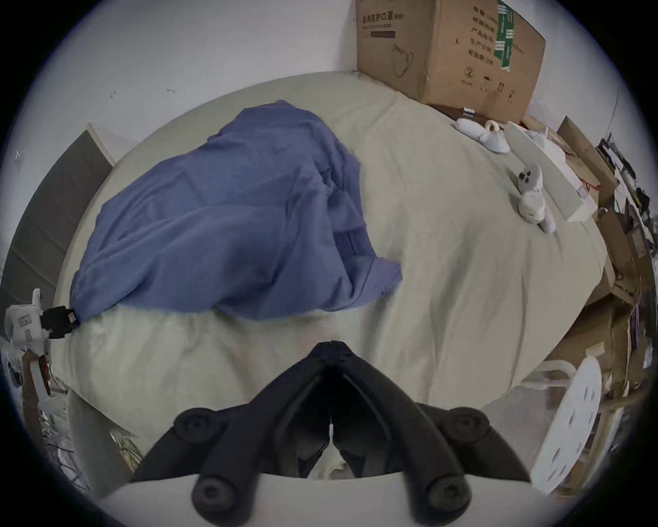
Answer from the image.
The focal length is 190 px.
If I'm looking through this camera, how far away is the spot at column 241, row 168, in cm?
I'd estimate 23.6 cm.

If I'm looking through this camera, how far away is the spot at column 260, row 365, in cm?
I'd estimate 13.4 cm.

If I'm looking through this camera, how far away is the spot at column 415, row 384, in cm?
I'd estimate 12.0 cm.

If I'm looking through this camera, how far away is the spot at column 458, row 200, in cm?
I'd estimate 19.9 cm.

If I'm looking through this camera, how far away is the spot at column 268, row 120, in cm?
I'd estimate 29.5 cm.

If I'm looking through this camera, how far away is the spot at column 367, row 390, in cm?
I'd estimate 6.2 cm.

